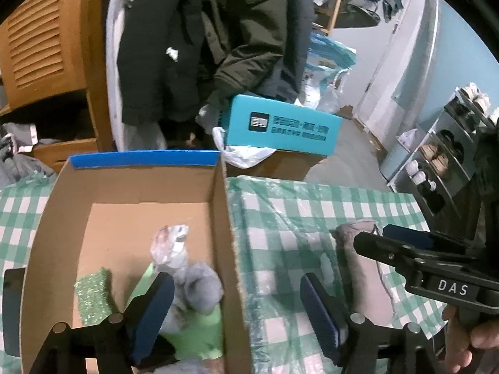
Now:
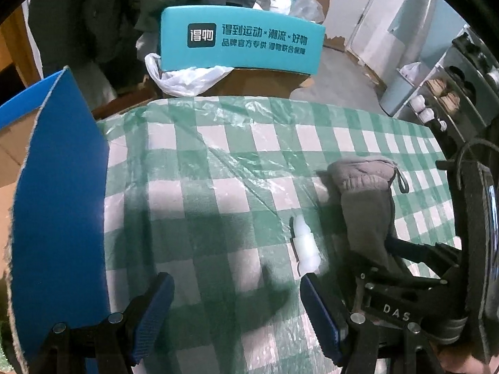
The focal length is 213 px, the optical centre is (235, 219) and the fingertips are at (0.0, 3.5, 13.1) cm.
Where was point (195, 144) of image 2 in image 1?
[269, 209]
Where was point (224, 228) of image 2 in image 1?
[286, 257]
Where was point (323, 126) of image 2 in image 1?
[337, 201]
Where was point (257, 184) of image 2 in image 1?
[301, 235]
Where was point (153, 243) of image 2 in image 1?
[254, 261]
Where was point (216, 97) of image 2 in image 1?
[277, 179]
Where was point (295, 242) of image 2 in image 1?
[321, 268]
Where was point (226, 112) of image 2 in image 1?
[284, 191]
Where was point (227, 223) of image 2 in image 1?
[288, 255]
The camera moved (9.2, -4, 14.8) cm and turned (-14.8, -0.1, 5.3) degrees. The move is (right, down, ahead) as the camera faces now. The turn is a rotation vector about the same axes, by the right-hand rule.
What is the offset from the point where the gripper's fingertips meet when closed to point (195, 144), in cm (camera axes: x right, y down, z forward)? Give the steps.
In image 1: (269, 209)
Lens distortion: small
Corrected for the turn = (269, 209) rotated by (14.8, 0.1, -5.3) degrees = (267, 149)
Disparity in x = 267 - 195 = 72 px
Pixels from centre = 267 - 235 = 32 px
Depth = (focal length × move right - pixels from centre × move ahead) / disparity = (213 × 9.2 - 32 × 14.8) / 72 = (1959.6 - 473.6) / 72 = 1486 / 72 = 20.6 cm
Right of the camera ≈ -4.1 cm
Down from the camera ≈ -7.7 cm
From the fingertips = (right, down, depth) - fingertips = (-4.1, -7.7, 20.6) - (0.0, 3.5, 13.1) = (-4.1, -11.2, 7.5) cm
If I closed now, would that point be between the fingertips? no
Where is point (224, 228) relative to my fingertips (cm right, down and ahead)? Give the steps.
In image 1: (286, 257)
Lens distortion: small
Corrected for the turn = (286, 257) rotated by (14.8, 0.1, -5.3) degrees = (287, 197)
Disparity in x = 287 - 224 = 63 px
Pixels from centre = 287 - 235 = 52 px
Depth = (focal length × move right - pixels from centre × move ahead) / disparity = (213 × 9.2 - 52 × 14.8) / 63 = (1959.6 - 769.6) / 63 = 1190 / 63 = 18.9 cm
Right of the camera = (x - centre x) × depth / focal length = (224 - 235) × 18.9 / 213 = -1.0 cm
Down from the camera = (y - centre y) × depth / focal length = (228 - 219) × 18.9 / 213 = 0.8 cm
From the fingertips = (right, down, depth) - fingertips = (-1.0, 0.8, 18.9) - (0.0, 3.5, 13.1) = (-1.0, -2.7, 5.8) cm
If I closed now, would that point be between the fingertips? no
